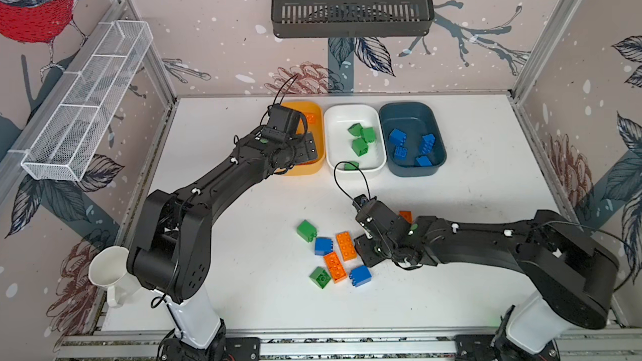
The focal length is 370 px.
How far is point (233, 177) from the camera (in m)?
0.570
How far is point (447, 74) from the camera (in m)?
1.226
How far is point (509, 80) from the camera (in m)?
1.227
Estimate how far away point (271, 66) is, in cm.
119.4
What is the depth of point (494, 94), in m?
1.257
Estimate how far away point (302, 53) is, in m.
1.157
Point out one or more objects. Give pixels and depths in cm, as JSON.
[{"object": "blue square lego brick", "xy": [398, 137], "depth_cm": 108.7}, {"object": "blue long lego brick", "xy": [427, 141], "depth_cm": 103.4}, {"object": "blue lego brick in pile", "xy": [321, 243], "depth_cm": 89.5}, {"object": "green lego brick", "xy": [308, 232], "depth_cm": 90.2}, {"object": "yellow plastic bin", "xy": [313, 107], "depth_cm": 112.8}, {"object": "black hanging wire basket", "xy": [298, 14], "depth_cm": 95.6}]
